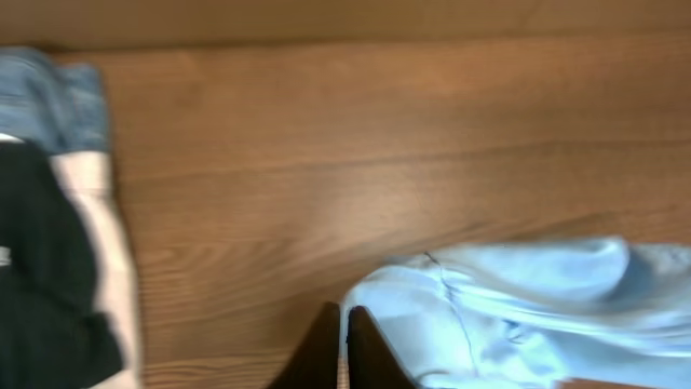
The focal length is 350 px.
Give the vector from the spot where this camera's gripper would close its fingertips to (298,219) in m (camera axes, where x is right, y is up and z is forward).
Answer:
(-0.057, 0.005, 0.326)

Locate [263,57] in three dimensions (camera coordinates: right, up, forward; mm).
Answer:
(-108, 179, 454)

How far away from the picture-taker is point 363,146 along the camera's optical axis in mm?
443

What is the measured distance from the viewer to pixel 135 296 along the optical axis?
1.254ft

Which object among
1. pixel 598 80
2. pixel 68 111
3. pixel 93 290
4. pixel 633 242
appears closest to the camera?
pixel 93 290

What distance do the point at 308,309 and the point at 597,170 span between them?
41.4 cm

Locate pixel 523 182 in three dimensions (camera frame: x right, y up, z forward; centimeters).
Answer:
(22.6, 1.7, 44.9)

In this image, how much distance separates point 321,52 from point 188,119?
190mm

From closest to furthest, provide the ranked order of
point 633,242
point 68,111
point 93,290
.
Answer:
point 93,290, point 68,111, point 633,242

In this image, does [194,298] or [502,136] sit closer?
[194,298]

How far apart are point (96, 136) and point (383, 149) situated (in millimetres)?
343

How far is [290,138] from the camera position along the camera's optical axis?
438mm

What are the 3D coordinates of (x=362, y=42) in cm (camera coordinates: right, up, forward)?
(2.0, 20.4, 46.7)

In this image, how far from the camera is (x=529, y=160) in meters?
0.455

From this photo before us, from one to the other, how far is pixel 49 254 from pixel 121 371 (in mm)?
140

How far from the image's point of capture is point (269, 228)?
417 mm

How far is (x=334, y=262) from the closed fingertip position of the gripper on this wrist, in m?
0.323

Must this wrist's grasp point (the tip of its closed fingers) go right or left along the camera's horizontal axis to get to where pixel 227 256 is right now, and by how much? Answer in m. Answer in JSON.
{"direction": "left", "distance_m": 0.139}

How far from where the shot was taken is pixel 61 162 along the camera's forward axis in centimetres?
36.9

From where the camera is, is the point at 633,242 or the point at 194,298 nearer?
the point at 194,298

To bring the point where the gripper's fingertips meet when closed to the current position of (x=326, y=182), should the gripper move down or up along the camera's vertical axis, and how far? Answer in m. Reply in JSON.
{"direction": "up", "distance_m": 0.050}

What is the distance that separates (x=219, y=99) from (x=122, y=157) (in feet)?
0.442

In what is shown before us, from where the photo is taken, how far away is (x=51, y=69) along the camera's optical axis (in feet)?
1.276

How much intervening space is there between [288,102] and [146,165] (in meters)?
0.189

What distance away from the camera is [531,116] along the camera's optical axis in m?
0.466

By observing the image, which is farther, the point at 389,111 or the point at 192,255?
the point at 389,111

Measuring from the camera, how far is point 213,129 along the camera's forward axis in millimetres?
433
